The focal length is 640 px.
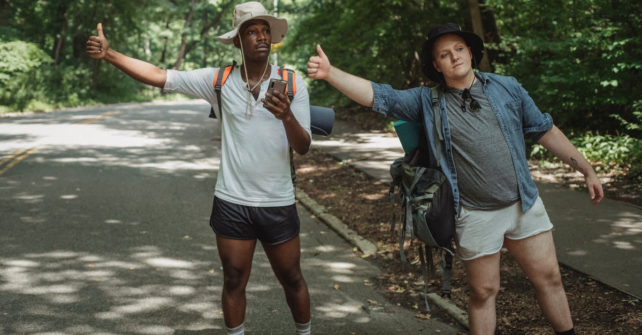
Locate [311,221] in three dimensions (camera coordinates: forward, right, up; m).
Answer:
(8.24, -0.13, -0.70)

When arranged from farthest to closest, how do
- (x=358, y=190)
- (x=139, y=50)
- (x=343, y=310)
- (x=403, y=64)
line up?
(x=139, y=50)
(x=403, y=64)
(x=358, y=190)
(x=343, y=310)

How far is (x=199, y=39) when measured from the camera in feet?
176

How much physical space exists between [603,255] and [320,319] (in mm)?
2769

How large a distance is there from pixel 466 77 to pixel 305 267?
3331mm

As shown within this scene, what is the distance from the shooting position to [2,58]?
26.9 metres

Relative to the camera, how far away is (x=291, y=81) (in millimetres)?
3477

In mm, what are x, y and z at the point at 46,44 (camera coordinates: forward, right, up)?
(40406, -17232, 7767)

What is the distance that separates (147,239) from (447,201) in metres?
4.47

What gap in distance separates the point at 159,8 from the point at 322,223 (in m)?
44.3

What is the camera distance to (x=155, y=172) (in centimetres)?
1138

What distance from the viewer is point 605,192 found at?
28.3ft

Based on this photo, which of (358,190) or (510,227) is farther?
(358,190)

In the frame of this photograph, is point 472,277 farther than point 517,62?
No

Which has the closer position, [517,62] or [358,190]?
[358,190]

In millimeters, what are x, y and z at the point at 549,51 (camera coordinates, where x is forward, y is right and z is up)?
(11680, 4145, 2109)

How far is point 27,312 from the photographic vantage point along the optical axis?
4.71m

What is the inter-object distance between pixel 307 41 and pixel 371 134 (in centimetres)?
472

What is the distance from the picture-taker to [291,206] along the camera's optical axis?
369 cm

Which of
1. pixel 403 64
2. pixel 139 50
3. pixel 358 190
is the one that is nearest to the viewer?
pixel 358 190

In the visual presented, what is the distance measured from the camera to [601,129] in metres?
11.3

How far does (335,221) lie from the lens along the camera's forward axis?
805 centimetres

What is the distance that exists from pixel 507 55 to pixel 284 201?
11212mm
